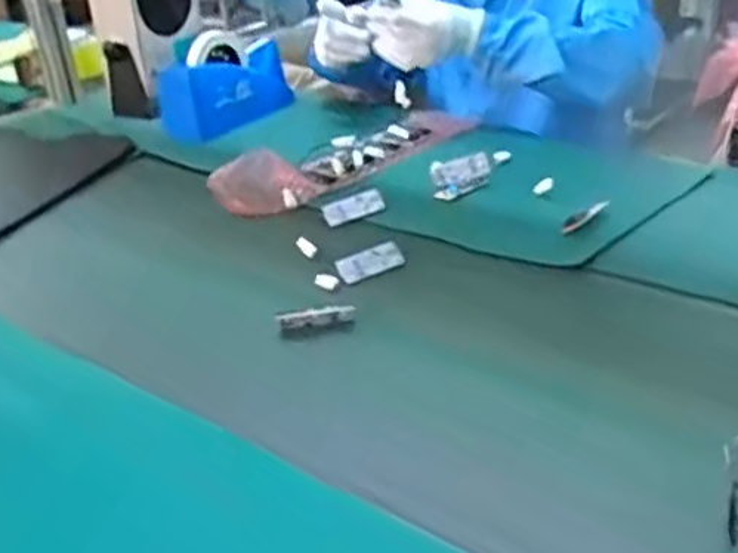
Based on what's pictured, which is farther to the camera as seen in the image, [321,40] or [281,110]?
[281,110]

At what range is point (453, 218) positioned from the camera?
0.926 m

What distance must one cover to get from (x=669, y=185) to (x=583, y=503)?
36.9cm

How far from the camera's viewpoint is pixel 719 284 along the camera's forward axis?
37.00 inches

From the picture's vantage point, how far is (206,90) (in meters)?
1.211

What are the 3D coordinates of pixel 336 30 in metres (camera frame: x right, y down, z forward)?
(-0.042, -0.323, 1.148)

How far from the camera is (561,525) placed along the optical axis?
978 mm

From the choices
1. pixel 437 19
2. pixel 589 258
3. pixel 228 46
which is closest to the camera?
pixel 589 258

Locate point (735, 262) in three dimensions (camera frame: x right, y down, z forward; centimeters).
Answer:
(40.2, -1.5, 93.7)

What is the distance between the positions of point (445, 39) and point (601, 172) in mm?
271

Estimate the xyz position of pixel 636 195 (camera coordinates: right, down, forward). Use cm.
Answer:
(29.1, -8.8, 93.4)

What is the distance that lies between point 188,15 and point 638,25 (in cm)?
69.1

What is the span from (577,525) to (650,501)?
0.089m

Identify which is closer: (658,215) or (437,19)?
(658,215)

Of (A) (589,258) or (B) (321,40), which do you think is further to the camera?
(B) (321,40)

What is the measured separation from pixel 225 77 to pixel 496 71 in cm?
38.7

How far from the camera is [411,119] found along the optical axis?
3.880 ft

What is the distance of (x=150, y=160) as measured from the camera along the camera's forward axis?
1.179 meters

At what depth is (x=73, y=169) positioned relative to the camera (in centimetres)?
135.4

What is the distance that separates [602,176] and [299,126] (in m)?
0.518

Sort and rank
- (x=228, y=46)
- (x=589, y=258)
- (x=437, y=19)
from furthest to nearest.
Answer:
(x=228, y=46) → (x=437, y=19) → (x=589, y=258)

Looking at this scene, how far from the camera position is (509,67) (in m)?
1.077

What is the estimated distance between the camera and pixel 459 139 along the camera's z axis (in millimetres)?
1114
